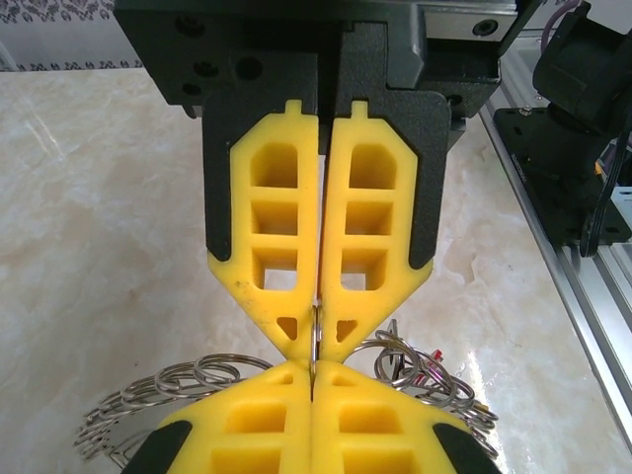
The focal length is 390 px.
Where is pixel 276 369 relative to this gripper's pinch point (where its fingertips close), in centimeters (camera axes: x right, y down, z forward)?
(-0.8, -0.6, -1.0)

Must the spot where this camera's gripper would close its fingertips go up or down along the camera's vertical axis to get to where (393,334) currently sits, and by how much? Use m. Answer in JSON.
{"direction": "down", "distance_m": 0.037}

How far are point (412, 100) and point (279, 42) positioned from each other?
3.5 cm

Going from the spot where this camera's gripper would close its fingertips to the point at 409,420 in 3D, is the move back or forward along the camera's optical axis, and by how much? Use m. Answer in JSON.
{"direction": "back", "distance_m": 0.029}

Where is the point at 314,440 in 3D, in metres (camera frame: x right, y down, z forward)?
(0.001, 0.031, 0.060)

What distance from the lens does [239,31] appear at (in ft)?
0.294

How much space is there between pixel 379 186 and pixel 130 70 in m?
0.595

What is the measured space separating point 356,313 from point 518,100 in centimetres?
50.6

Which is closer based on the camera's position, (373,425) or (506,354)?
(373,425)

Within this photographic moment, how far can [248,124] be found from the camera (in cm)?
8.7

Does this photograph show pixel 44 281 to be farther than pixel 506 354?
Yes

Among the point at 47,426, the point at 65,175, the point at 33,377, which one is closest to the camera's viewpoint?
the point at 47,426

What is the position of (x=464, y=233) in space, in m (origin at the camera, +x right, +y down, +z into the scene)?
(0.144, -0.006, 0.360)

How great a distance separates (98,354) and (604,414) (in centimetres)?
36.9

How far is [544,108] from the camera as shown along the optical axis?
463 mm

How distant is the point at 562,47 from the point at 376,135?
0.321 metres

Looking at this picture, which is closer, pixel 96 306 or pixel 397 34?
pixel 397 34

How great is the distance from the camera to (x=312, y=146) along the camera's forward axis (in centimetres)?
8.7

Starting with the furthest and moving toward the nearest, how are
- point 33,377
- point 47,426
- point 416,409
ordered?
point 33,377 > point 47,426 > point 416,409

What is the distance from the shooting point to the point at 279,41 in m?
0.092

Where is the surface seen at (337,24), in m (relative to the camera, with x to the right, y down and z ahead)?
(0.006, -0.048, 0.086)

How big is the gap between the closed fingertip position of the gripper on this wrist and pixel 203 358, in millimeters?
212

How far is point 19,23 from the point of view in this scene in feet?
1.957

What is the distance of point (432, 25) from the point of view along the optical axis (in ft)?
0.323

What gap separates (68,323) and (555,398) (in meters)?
0.376

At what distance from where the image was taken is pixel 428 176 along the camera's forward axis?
0.087m

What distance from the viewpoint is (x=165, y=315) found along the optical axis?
32.0cm
